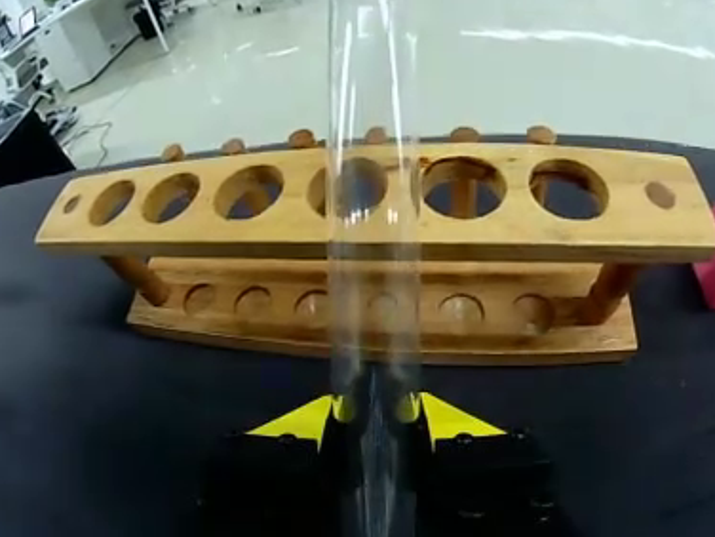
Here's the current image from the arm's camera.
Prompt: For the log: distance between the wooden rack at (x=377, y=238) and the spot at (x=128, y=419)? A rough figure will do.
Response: That's roughly 0.16 metres.

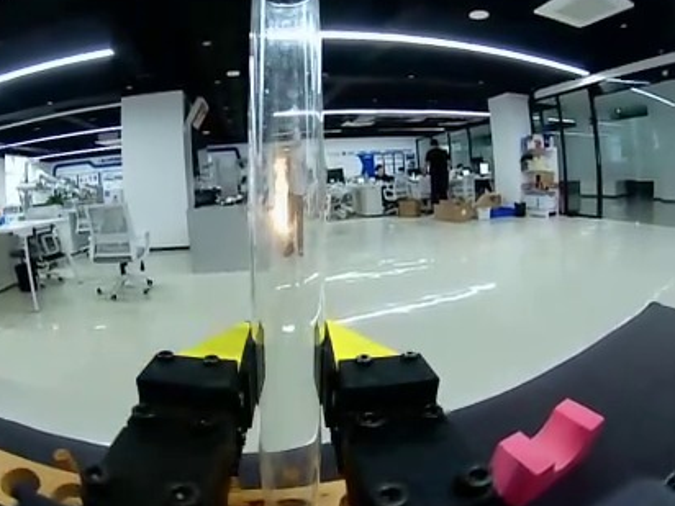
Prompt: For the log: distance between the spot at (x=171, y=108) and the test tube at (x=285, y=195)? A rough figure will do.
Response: That's roughly 5.18 metres.

